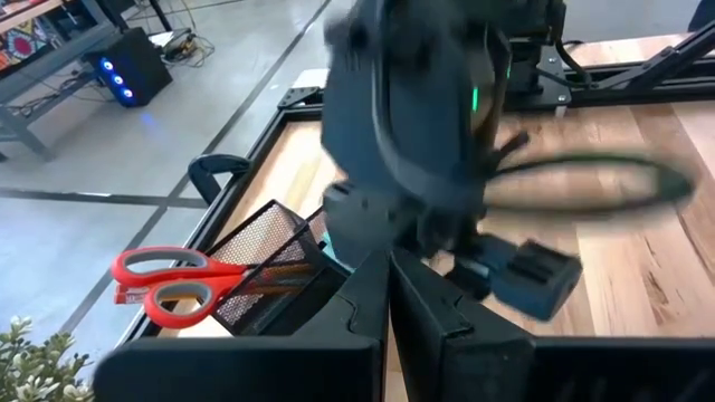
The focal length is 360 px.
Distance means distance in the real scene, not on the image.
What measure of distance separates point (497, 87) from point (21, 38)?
3.82m

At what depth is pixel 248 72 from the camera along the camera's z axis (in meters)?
3.00

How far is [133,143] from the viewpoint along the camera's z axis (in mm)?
2540

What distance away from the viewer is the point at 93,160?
98.74 inches

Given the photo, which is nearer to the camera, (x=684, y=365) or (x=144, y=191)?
(x=684, y=365)

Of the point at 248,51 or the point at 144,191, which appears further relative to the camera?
the point at 248,51

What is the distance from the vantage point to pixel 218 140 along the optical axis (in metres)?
2.33

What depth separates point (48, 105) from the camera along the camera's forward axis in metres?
2.83

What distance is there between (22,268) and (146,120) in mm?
1354

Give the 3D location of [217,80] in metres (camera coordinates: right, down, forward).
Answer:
(-1.189, -1.027, 3.004)

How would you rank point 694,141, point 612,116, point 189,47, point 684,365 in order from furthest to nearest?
point 189,47
point 612,116
point 694,141
point 684,365

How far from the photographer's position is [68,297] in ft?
5.37

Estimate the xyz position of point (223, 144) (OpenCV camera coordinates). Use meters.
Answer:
(-0.855, -0.374, 2.272)

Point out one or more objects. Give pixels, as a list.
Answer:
- black mesh organizer (263, 241)

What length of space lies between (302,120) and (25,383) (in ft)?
1.59

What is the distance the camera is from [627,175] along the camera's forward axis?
0.39 metres

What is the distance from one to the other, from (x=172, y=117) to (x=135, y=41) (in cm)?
75.0

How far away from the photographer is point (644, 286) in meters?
0.30
